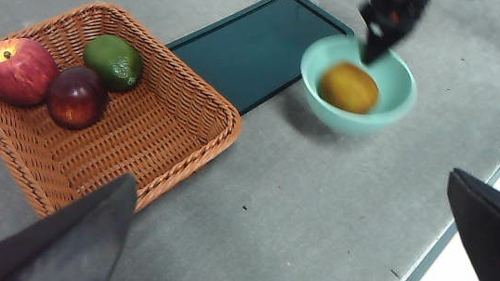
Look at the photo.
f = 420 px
### Would the green fruit @ (113, 61) be too wide for fingers opened to 0.02 meters? (yes/no)
yes

### In the frame, is the red apple @ (22, 69) to the right or to the left of the green fruit @ (113, 61)?
left

### Would the dark red fruit @ (76, 98) have to shift to the right or to the left to be centred horizontally in the shot?
right

